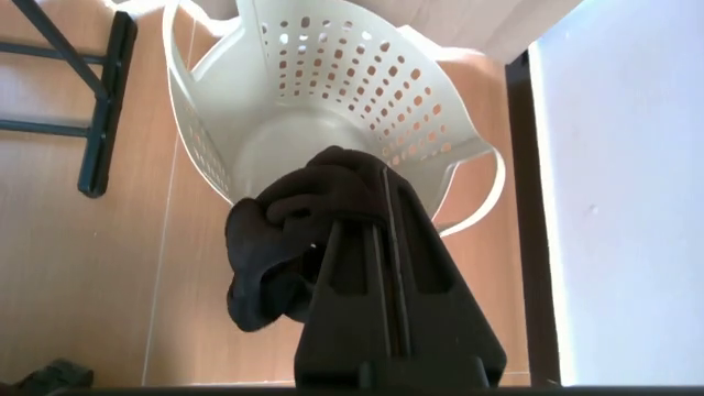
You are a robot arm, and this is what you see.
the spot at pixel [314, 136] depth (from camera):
75.8 cm.
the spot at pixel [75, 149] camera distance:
66.1 cm.
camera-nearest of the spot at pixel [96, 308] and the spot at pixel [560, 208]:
The spot at pixel [96, 308].
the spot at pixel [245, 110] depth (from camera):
68.7 cm.
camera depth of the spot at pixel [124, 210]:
66.2 cm.
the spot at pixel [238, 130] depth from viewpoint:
69.6 cm.
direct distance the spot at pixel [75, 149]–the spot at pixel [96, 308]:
29.8 cm.
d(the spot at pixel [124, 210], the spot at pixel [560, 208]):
87.9 cm.
